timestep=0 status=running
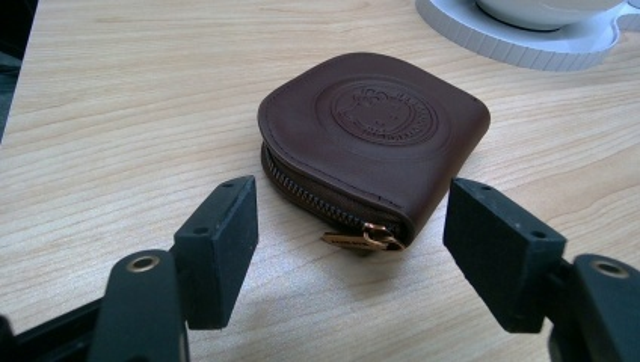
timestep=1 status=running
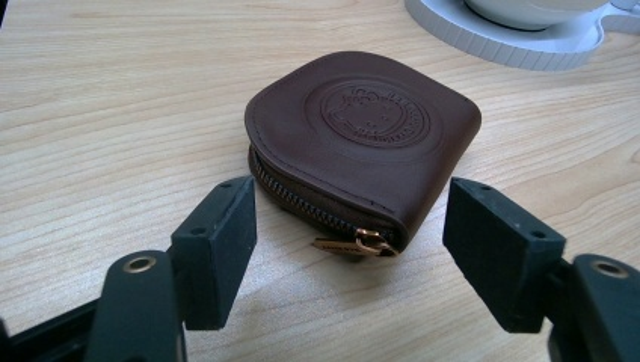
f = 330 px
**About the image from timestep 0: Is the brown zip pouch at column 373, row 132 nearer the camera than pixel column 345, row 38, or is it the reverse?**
The brown zip pouch at column 373, row 132 sits closer.

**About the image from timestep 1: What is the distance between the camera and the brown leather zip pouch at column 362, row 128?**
I'd estimate 5.3 inches.

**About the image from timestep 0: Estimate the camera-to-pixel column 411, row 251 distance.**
It's 5.5 inches away.

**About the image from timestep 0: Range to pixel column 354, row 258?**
Approximately 5.3 inches.

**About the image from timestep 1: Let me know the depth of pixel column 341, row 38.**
Its depth is about 9.5 inches.

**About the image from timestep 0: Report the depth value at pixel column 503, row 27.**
The depth is 10.0 inches.

